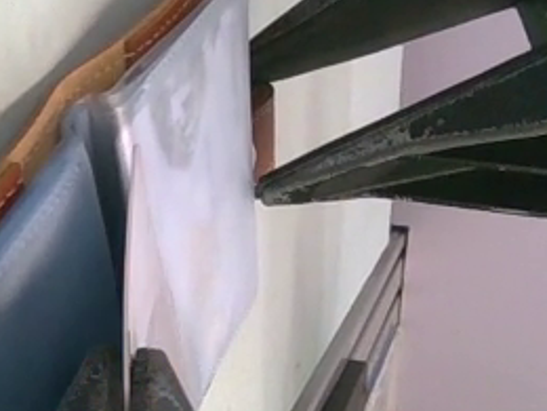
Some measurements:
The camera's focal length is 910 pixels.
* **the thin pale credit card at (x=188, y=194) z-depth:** 18.0 centimetres
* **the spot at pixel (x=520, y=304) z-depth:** 68.5 centimetres
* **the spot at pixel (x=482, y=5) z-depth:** 23.8 centimetres
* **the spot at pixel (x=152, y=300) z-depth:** 16.5 centimetres
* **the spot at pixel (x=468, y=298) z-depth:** 69.4 centimetres
